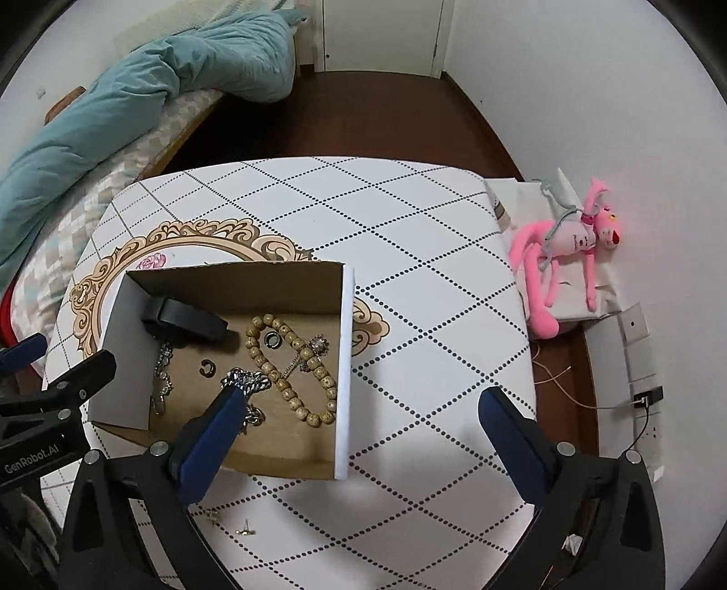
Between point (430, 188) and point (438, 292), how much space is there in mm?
137

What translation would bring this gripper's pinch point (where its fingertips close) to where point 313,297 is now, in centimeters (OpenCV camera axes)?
(-3.5, -4.4, 6.5)

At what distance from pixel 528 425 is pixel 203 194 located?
368mm

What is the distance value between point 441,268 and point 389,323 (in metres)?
0.073

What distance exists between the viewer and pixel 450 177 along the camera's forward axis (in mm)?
303

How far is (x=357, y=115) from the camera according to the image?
1144 mm

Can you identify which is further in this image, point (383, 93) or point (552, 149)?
point (383, 93)

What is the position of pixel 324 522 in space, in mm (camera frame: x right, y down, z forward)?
(-26, 152, 155)

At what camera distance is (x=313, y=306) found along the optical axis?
0.675 feet

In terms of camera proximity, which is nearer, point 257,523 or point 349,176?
point 257,523

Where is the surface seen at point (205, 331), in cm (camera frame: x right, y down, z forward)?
(-11.1, 1.6, 17.7)

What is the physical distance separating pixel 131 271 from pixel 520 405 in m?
0.320

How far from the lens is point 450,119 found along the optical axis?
118.1 cm

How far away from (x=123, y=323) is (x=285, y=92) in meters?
1.332

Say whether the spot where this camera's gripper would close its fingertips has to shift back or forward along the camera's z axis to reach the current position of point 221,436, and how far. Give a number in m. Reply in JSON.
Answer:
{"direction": "back", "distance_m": 0.051}

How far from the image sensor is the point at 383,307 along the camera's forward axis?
226 millimetres

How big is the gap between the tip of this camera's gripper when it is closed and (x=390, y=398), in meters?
0.076

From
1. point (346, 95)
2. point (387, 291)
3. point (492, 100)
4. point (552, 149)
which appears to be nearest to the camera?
point (387, 291)

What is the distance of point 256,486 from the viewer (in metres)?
0.163

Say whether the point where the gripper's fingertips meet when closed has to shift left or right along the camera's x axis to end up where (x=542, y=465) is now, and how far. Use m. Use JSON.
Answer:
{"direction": "right", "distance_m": 0.049}

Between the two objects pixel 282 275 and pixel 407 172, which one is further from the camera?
pixel 407 172

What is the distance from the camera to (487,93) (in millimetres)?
990

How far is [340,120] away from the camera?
111.1 cm

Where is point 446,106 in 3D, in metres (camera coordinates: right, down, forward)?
(0.491, -1.174, 1.262)

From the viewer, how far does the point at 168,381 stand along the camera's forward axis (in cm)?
18.9

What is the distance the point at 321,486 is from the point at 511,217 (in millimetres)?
697

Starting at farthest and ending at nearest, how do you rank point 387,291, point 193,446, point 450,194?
point 450,194 > point 387,291 > point 193,446
